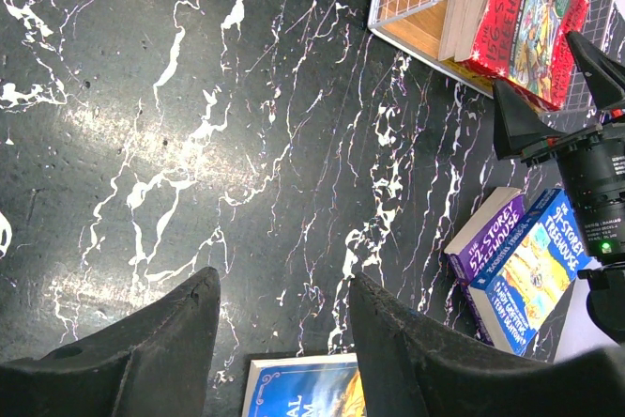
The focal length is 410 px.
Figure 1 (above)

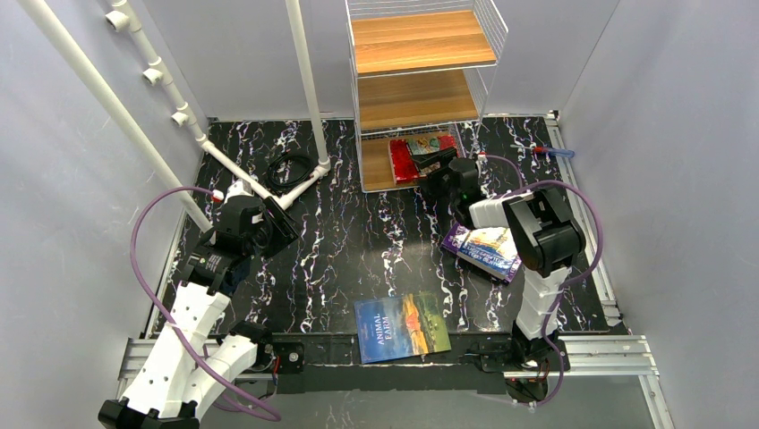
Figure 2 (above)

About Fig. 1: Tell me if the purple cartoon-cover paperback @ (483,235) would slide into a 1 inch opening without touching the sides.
no

